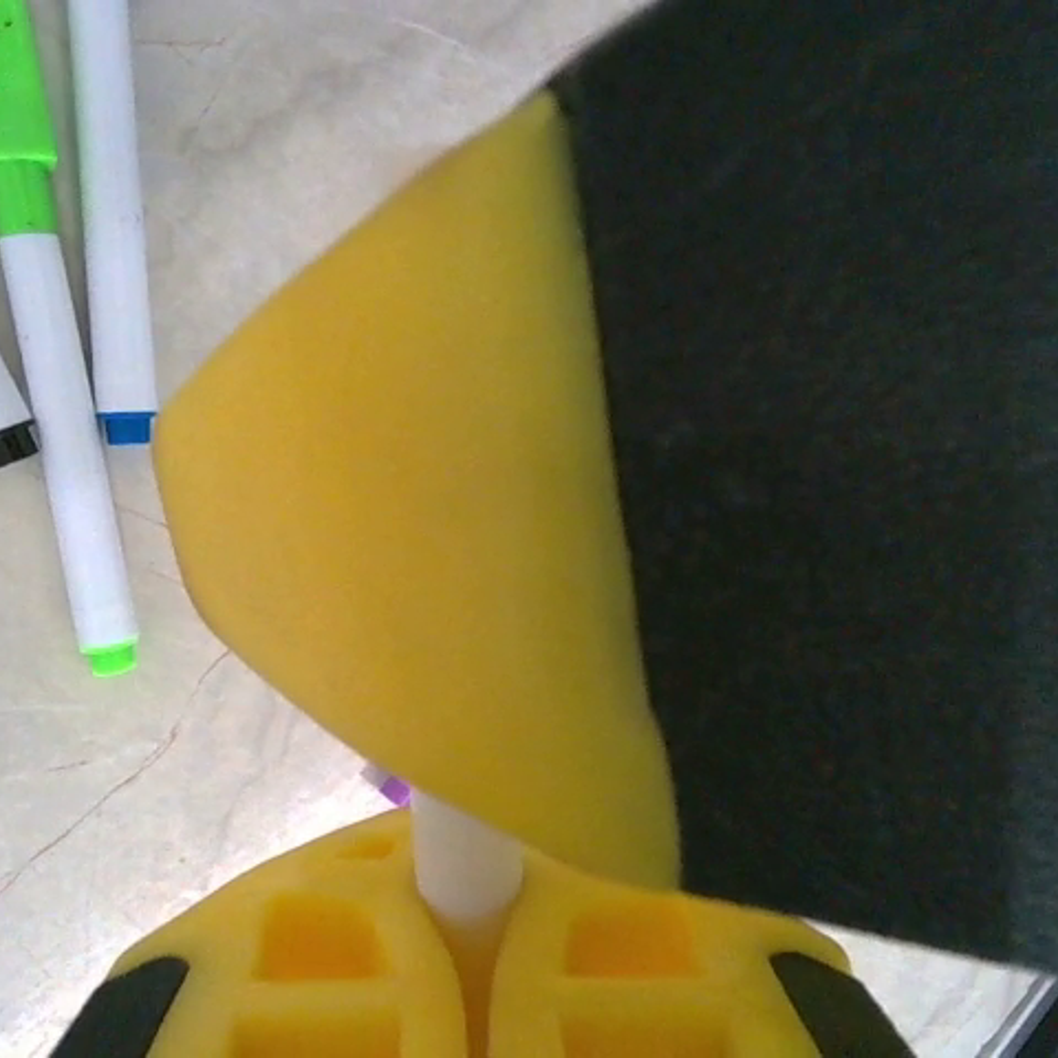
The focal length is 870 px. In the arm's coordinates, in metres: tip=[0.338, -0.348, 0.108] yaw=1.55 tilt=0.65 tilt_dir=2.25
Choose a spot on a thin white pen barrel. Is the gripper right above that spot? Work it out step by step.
Thin white pen barrel: pixel (461, 847)
Going straight down, the gripper lands at: (246, 695)
Gap right in the picture ≈ -0.014 m, after correcting for the viewing angle (in raw pixels, the point is right of the landing spot)
Gap up in the picture ≈ 0.013 m, after correcting for the viewing angle (in raw pixels, the point is below the landing spot)
Picture right, in the arm's axes = (cos(yaw), sin(yaw)) = (cos(1.55), sin(1.55)) = (0.021, 1.000)
Picture up, in the arm's axes = (-sin(yaw), cos(yaw)) = (-1.000, 0.021)
Move = gap right × picture right + gap up × picture up = -0.014 × (0.021, 1.000) + 0.013 × (-1.000, 0.021) = (-0.013, -0.014) m
Target = tip + move = (0.338, -0.348) + (-0.013, -0.014) = (0.325, -0.362) m
Length of the move = √((-0.013)² + (-0.014)²) = 0.019 m
Lined up (within 0.02 m)? 0.019 < 0.02, so yes
